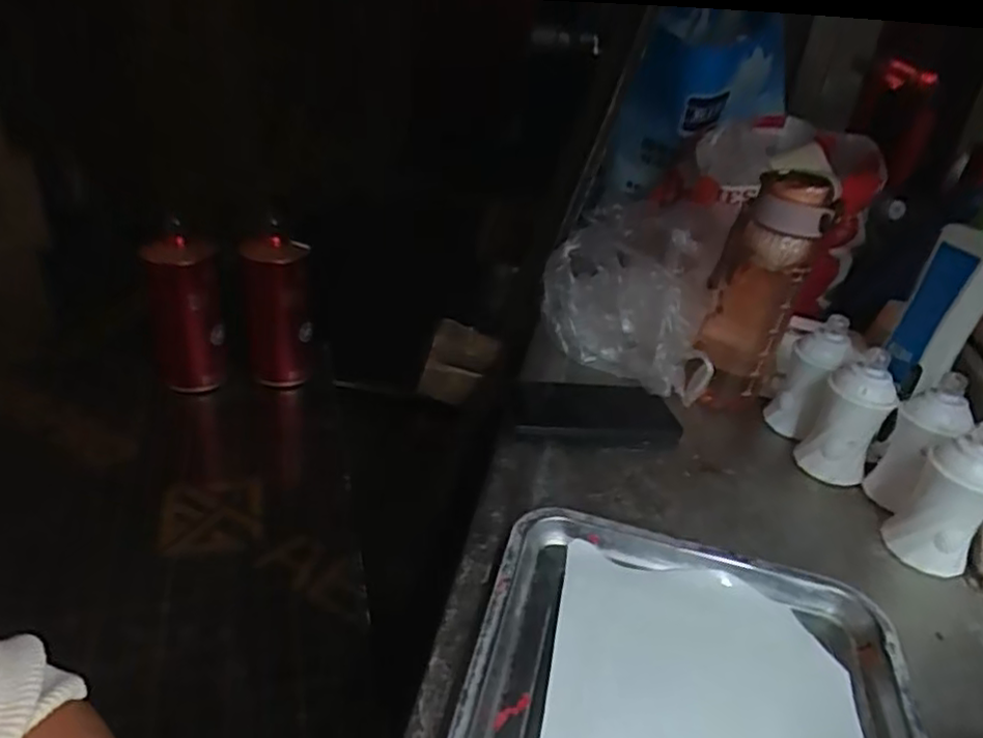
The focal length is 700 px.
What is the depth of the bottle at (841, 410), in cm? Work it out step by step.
Edge pixels: (883, 349), (819, 481)
Actual span ~ 12.7 cm
Apparent span = sqrt((883 - 819)**2 + (481 - 349)**2) = 147 px
Depth = focal length * actual span / apparent span = 700 * 12.7 / 147 = 60.5 cm
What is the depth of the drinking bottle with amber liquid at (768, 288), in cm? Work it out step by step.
Edge pixels: (807, 172), (704, 404)
Actual span ~ 23.8 cm
Apparent span = sqrt((807 - 704)**2 + (404 - 172)**2) = 254 px
Depth = focal length * actual span / apparent span = 700 * 23.8 / 254 = 65.6 cm
